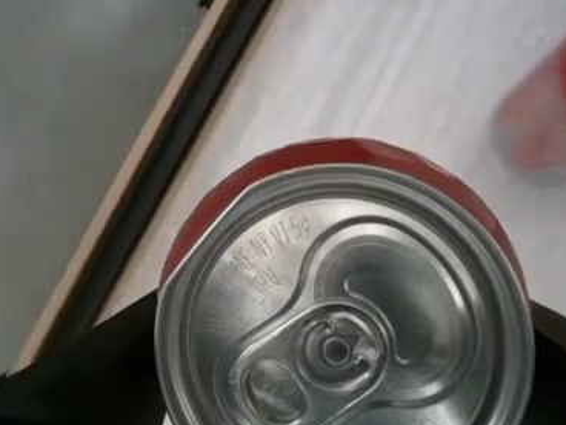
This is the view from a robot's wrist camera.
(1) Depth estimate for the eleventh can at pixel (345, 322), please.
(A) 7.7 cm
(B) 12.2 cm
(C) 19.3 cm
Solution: A
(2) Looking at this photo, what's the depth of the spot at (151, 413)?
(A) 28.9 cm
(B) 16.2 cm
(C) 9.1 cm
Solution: C
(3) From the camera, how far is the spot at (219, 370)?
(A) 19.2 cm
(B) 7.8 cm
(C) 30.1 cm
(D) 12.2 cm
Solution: B
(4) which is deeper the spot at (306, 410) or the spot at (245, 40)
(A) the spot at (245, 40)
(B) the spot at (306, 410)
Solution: A
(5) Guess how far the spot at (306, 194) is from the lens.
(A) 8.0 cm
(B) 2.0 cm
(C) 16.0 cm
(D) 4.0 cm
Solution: A
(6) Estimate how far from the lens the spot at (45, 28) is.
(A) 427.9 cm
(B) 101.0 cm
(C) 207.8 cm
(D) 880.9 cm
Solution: B
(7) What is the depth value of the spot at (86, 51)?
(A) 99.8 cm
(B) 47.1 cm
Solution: A
